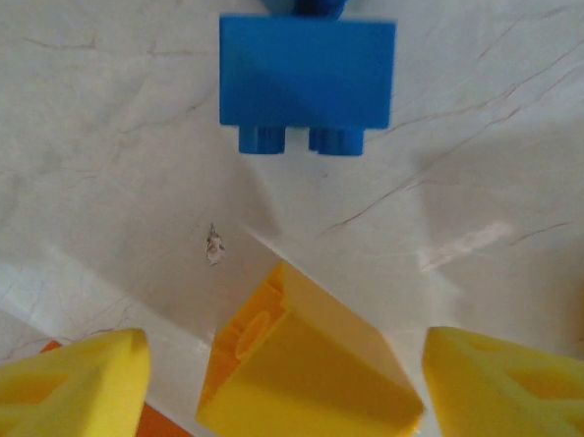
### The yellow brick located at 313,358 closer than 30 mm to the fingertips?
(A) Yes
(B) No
(A)

